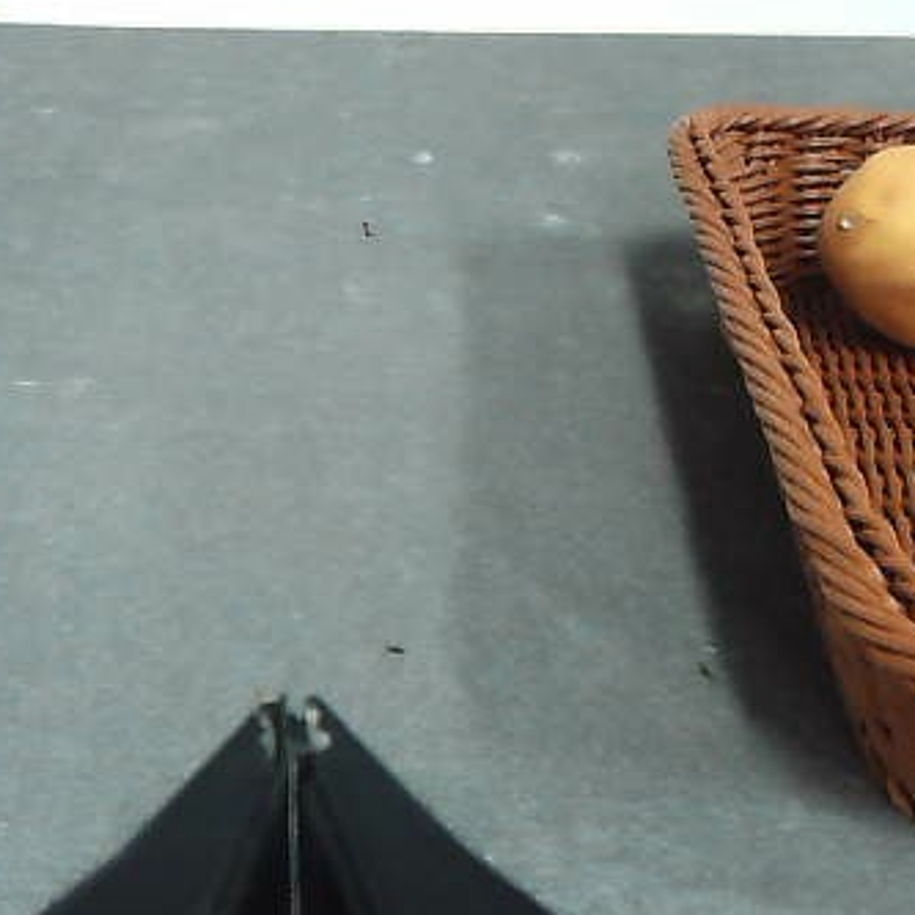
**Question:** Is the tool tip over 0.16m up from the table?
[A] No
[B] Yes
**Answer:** A

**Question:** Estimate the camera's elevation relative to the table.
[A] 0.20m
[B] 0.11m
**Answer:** A

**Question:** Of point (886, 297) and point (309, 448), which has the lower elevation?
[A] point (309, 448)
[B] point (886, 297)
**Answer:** A

